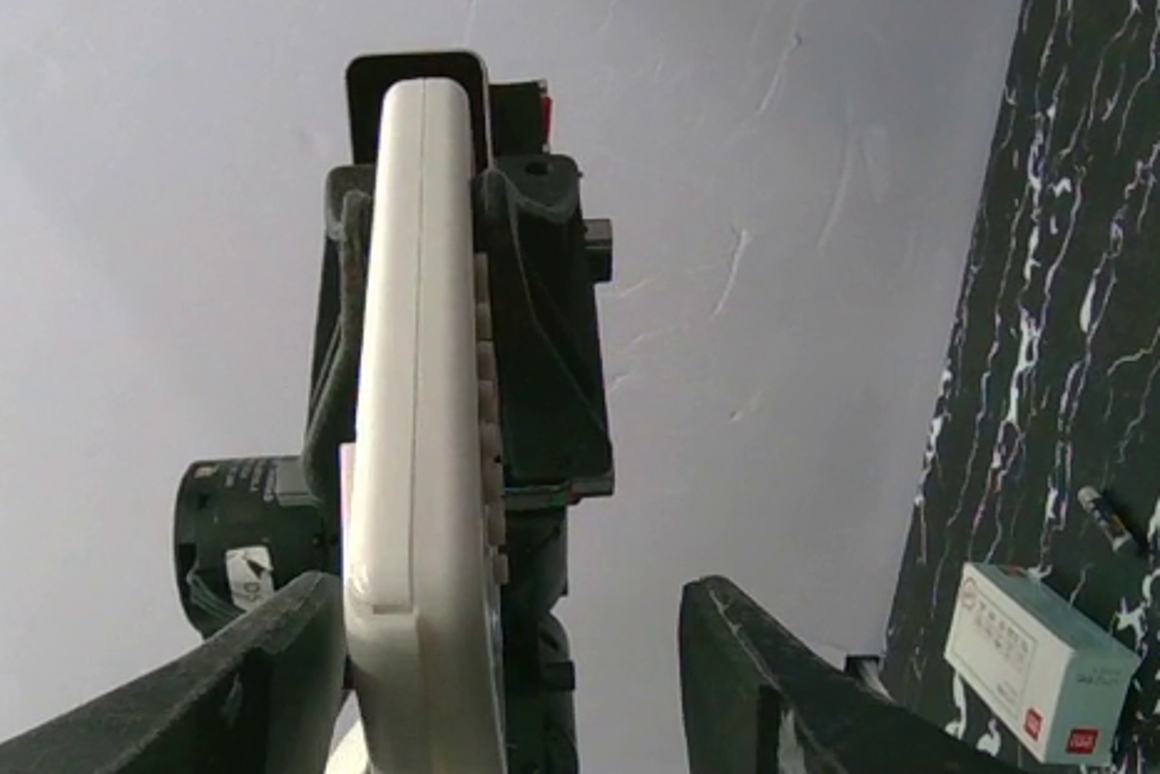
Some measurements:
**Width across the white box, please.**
Roughly 6.1 cm

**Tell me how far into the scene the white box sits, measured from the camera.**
Roughly 48.6 cm

